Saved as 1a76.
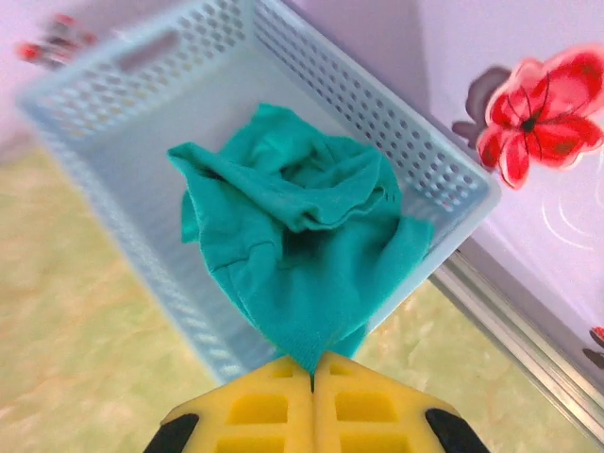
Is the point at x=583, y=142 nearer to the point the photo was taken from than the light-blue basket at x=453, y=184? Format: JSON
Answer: {"estimate": true}
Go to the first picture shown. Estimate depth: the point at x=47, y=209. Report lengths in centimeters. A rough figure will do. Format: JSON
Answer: {"estimate_cm": 36}
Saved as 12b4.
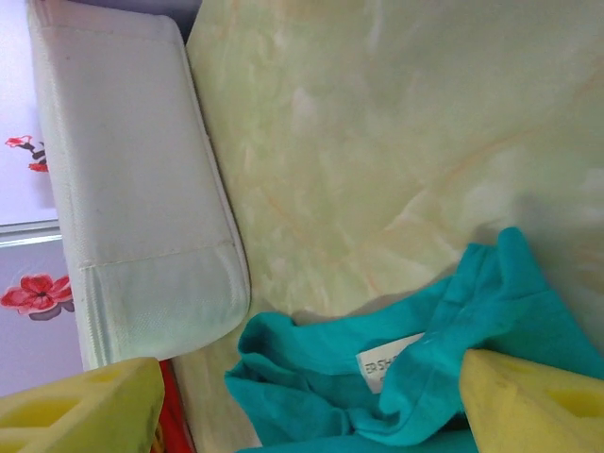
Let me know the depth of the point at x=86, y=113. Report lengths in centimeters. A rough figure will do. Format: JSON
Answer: {"estimate_cm": 20}
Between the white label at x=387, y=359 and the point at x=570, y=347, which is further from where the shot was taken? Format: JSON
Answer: {"estimate": "white label at x=387, y=359"}
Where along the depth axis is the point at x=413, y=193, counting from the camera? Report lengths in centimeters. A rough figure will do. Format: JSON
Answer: {"estimate_cm": 12}
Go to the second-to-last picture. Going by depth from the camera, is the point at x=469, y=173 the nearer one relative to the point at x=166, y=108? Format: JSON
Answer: {"estimate": true}
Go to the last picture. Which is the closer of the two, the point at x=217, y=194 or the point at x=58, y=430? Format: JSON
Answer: {"estimate": "point at x=58, y=430"}
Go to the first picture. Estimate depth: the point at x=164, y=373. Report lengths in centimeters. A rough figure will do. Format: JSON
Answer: {"estimate_cm": 31}
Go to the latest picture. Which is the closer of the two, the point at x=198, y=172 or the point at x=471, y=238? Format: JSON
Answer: {"estimate": "point at x=471, y=238"}
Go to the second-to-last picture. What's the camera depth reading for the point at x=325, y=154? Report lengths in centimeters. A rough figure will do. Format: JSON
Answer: {"estimate_cm": 34}
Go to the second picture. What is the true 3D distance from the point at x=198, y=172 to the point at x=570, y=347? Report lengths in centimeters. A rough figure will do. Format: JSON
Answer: {"estimate_cm": 20}
